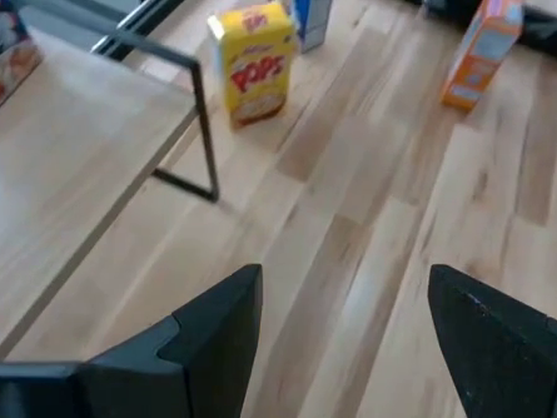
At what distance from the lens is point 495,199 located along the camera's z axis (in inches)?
17.54

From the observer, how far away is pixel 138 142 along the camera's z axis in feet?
0.916

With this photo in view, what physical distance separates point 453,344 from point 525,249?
400 millimetres

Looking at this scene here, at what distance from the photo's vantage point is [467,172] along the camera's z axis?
0.463m

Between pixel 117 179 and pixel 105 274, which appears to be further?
pixel 105 274

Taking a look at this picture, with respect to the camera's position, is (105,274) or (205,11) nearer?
(105,274)

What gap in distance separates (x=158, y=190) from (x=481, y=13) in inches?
16.08

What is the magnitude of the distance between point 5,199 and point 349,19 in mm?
507

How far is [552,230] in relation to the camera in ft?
1.408

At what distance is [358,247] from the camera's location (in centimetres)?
41.1

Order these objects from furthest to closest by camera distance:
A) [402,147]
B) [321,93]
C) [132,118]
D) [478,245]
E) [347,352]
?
[321,93]
[402,147]
[478,245]
[347,352]
[132,118]

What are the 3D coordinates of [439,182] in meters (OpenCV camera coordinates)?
(0.187, -0.031, 0.454)

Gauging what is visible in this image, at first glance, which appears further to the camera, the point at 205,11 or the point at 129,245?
the point at 205,11

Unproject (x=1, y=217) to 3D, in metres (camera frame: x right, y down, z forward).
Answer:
(-0.160, 0.005, 0.248)

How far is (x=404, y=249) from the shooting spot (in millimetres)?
411

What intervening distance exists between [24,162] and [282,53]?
0.825ft

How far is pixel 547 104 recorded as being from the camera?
52.5cm

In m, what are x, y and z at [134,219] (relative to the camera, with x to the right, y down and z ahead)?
(-0.141, 0.011, 0.415)

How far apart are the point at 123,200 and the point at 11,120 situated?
0.096 meters

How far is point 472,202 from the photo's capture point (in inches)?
17.45

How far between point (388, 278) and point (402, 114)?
0.222 meters

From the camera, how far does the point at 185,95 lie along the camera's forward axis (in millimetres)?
302

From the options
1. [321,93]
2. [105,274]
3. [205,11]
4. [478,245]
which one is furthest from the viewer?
[205,11]
